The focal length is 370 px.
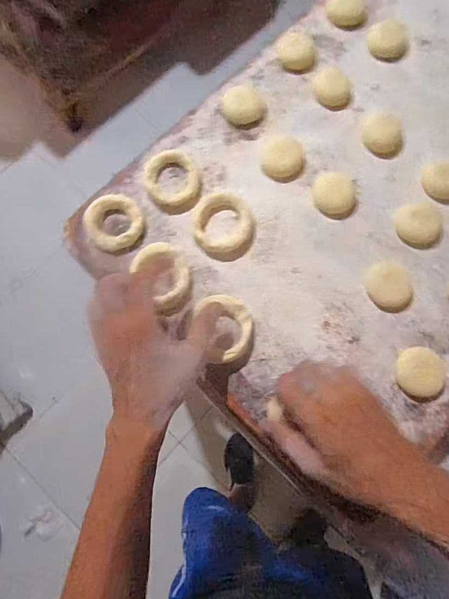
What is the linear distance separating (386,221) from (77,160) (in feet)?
4.732

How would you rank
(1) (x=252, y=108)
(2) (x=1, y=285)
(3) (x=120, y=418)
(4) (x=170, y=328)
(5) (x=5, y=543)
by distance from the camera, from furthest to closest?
(2) (x=1, y=285)
(5) (x=5, y=543)
(1) (x=252, y=108)
(4) (x=170, y=328)
(3) (x=120, y=418)

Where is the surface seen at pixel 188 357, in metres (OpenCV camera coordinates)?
(-0.030, 0.049, 0.312)

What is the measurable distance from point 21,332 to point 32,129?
97.0 cm

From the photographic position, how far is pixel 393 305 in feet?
1.247

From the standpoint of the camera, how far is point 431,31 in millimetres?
443

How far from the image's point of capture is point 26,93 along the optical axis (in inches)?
67.38

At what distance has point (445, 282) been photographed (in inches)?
15.16

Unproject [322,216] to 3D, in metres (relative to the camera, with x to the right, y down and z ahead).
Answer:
(0.106, -0.089, 0.399)

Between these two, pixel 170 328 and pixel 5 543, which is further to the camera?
pixel 5 543

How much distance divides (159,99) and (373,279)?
141.7cm

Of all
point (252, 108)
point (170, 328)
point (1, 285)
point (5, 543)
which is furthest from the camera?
point (1, 285)

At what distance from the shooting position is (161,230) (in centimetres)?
39.8

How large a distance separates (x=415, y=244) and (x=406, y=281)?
0.043m

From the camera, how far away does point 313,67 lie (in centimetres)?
43.2

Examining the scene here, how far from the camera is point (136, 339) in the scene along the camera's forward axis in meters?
0.298

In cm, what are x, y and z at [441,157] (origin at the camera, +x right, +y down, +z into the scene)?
(23.8, -15.6, 40.8)

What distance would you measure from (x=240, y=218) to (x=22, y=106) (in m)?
1.807

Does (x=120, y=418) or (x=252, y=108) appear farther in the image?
(x=252, y=108)

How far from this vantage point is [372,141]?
416 millimetres

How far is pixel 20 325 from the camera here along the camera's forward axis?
1435mm

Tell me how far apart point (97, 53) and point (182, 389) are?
1.501 m

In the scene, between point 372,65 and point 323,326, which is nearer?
point 323,326
